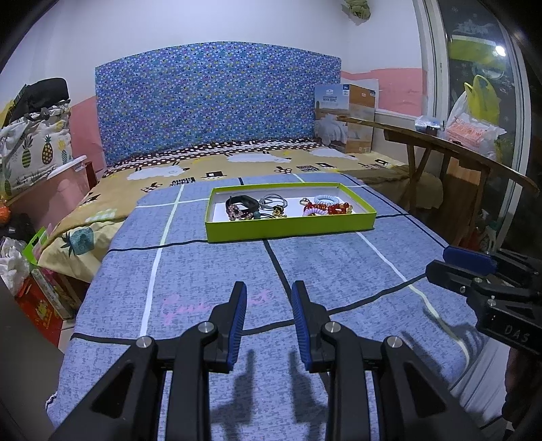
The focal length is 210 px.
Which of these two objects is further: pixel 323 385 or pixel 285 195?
pixel 285 195

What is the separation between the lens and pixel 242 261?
0.861 ft

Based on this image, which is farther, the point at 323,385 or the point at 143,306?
the point at 143,306

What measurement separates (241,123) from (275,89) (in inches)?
15.20

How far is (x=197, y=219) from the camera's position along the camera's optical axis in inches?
14.08

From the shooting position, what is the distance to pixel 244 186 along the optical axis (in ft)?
1.362

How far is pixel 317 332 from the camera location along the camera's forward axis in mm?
74

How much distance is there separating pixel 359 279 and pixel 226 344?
20.9 cm

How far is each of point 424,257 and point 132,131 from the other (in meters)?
1.660

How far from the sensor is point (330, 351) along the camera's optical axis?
0.217ft

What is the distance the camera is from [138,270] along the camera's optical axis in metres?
0.237

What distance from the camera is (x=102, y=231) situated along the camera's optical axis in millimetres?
487

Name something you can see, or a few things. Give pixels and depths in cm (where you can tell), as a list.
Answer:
- blue checked blanket (339, 271): 24.7 cm
- bed (237, 166): 94.4 cm
- wooden worktop (440, 136)
- red beaded bracelet (334, 208)
- lilac coil (315, 211)
- black band (242, 202)

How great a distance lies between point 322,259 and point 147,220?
1.056ft

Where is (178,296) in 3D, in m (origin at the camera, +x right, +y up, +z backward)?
(-0.099, -0.070, -0.208)

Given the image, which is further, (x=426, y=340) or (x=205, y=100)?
(x=205, y=100)

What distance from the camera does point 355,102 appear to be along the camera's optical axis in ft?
3.716

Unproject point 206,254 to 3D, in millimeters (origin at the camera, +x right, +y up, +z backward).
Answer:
(-83, -29, -274)
